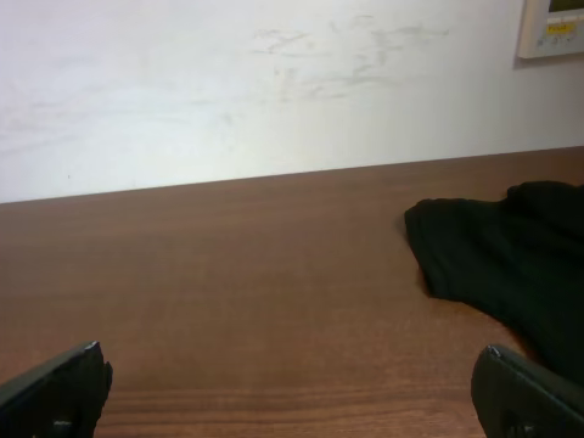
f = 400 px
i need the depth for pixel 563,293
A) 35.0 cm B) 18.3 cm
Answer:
A
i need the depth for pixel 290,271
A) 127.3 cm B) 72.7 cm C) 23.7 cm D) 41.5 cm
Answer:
D
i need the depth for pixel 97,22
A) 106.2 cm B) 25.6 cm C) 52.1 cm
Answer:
C
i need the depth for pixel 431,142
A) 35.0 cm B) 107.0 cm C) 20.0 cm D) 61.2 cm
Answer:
D
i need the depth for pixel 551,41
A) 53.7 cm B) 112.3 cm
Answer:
A
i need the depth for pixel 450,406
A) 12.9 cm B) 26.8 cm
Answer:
B
